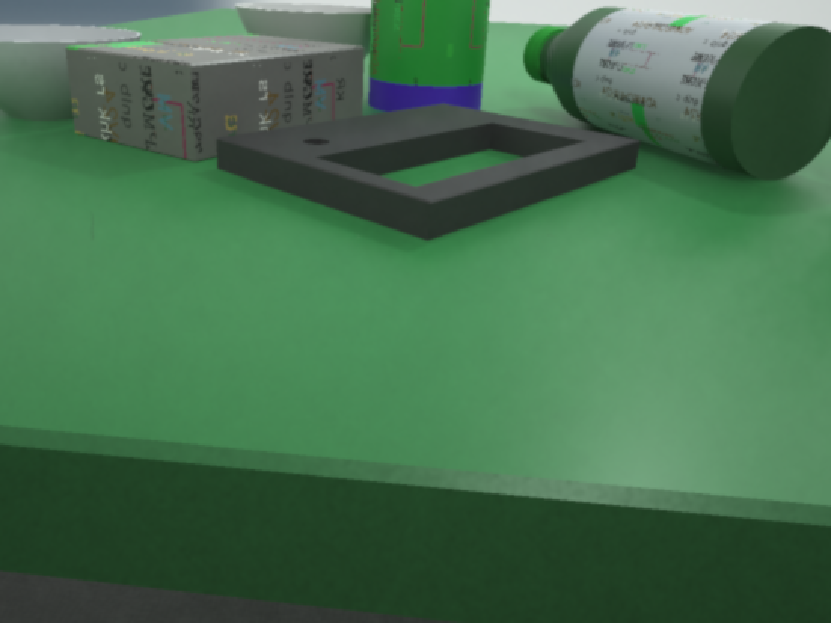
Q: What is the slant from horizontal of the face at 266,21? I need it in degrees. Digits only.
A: 66
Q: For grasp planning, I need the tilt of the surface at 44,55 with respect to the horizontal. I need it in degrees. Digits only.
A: 74
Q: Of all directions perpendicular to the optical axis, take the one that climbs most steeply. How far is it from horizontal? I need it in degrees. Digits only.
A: 65
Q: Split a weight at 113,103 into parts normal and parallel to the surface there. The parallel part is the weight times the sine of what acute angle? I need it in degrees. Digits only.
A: 90
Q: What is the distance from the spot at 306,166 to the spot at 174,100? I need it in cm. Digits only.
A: 6.9
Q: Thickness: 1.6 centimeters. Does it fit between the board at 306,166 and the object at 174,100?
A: No
